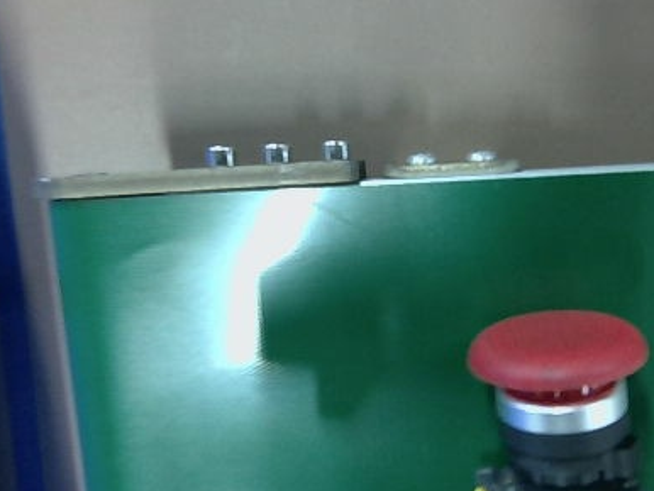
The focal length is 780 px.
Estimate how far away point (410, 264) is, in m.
0.194
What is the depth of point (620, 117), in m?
0.249
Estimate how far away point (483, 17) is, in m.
0.245
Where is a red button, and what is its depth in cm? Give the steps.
Location: (561, 349)
Opposite edges: (468, 355), (647, 347)
Size in pixels = sqrt((647 - 468)**2 + (355 - 347)**2) = 179 px
Physical size ~ 4.4 cm
Distance from the camera = focal length * physical size / size in pixels = 780 * 4.4 / 179 = 19.2 cm
